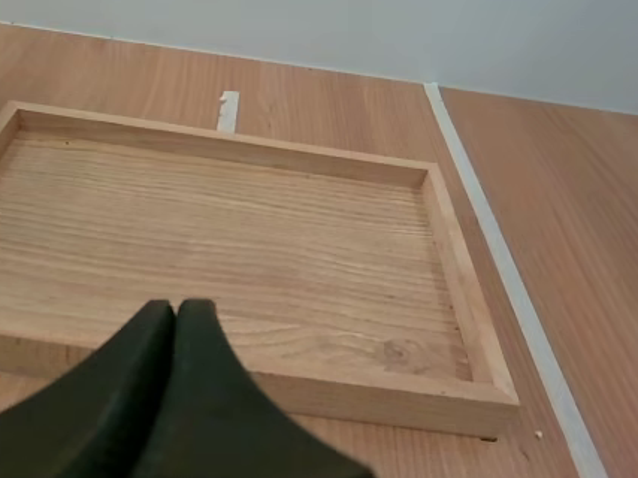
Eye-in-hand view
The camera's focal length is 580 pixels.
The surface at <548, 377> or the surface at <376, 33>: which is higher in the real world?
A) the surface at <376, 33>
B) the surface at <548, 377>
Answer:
A) the surface at <376, 33>
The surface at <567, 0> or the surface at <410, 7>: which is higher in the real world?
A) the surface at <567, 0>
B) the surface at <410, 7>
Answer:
A) the surface at <567, 0>
